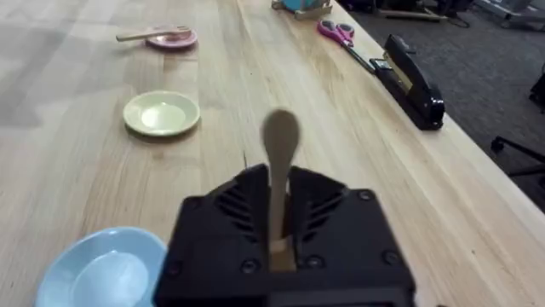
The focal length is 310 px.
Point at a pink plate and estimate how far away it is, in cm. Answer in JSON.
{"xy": [174, 42], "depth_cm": 47.4}
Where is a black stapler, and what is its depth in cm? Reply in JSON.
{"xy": [410, 85], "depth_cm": 45.1}
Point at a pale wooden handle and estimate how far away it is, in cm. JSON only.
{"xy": [123, 37], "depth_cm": 43.6}
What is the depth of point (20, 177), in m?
0.258
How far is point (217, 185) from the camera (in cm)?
28.9
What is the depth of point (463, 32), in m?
3.858
